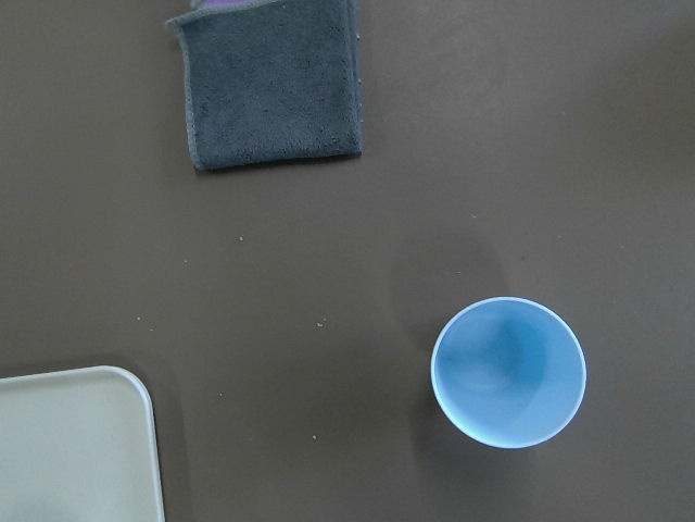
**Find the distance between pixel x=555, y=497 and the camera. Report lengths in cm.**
approximately 32.8 centimetres

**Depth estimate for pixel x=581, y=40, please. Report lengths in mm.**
approximately 345 millimetres

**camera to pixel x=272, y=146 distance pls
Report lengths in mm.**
approximately 353 millimetres

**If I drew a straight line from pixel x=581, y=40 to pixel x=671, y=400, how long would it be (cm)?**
approximately 24.7 centimetres

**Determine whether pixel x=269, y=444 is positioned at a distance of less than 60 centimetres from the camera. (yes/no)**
yes

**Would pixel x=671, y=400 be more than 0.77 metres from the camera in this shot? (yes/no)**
no

